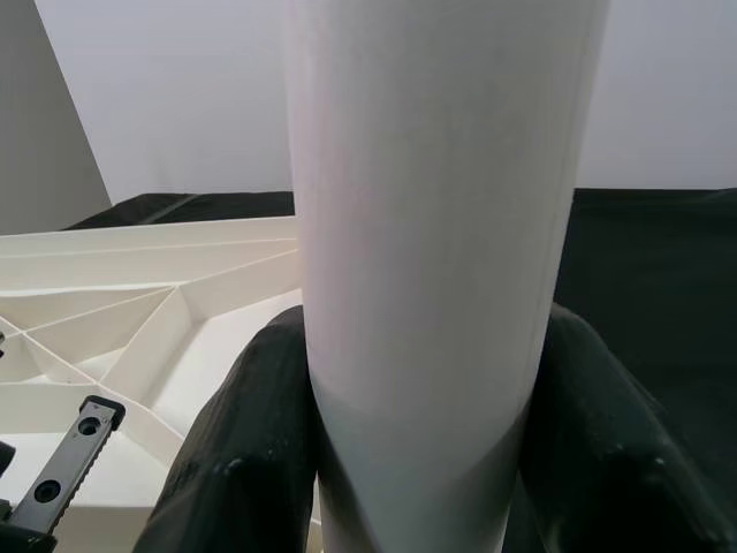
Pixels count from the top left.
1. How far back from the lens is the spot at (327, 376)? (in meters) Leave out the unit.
0.063
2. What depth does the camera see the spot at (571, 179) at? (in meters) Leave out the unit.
0.057
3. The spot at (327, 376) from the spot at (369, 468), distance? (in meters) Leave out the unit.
0.014
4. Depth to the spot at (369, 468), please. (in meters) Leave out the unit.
0.064
